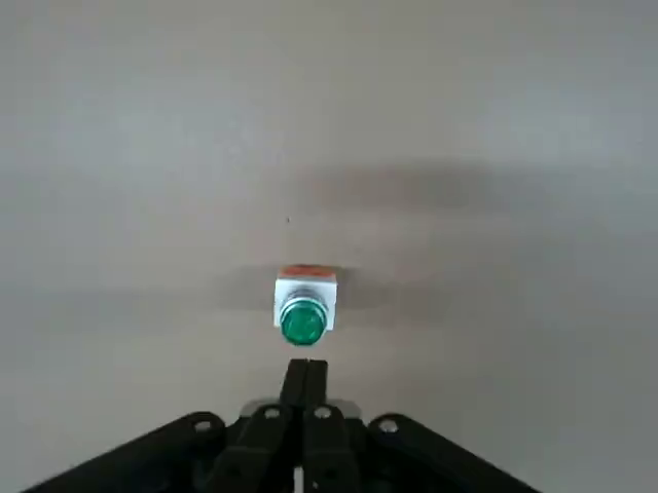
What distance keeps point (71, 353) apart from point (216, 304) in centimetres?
11.3

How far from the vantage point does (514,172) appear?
0.888 ft

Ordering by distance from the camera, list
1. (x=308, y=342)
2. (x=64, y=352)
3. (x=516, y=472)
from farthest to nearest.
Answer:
1. (x=516, y=472)
2. (x=64, y=352)
3. (x=308, y=342)

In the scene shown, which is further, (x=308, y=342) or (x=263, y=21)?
(x=263, y=21)

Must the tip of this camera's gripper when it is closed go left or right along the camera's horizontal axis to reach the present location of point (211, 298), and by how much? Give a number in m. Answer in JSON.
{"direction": "left", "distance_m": 0.076}

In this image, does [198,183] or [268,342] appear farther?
[268,342]

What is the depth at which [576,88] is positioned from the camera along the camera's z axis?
261 mm

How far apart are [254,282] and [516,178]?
195 mm

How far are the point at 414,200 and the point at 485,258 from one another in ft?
0.219

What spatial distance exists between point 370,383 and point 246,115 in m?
0.210

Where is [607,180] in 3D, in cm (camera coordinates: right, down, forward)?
(19.1, -5.0, 27.4)

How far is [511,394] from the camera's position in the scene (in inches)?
12.03

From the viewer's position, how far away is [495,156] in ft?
0.880

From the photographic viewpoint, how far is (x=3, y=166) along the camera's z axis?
259 mm

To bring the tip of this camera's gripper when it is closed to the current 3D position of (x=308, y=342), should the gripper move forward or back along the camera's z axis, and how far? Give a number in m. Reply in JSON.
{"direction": "forward", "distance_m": 0.054}

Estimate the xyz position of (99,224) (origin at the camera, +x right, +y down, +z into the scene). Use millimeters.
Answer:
(-157, -19, 269)

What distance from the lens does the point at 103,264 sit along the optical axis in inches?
10.82

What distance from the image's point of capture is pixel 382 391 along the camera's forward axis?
0.301 metres

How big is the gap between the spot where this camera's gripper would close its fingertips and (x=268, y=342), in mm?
140

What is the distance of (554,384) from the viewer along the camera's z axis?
305 mm

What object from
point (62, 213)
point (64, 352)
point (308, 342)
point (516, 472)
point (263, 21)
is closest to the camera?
point (308, 342)

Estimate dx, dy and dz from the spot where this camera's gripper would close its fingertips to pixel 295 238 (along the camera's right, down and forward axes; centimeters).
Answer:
(-1.6, -6.0, 11.9)

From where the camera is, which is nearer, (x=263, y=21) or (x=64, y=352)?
(x=263, y=21)

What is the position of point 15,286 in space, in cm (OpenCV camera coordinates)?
(-22.0, 2.4, 27.6)

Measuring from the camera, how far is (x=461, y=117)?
26.2 centimetres

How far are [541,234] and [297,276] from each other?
17.5 cm

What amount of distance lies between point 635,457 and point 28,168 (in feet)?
1.646
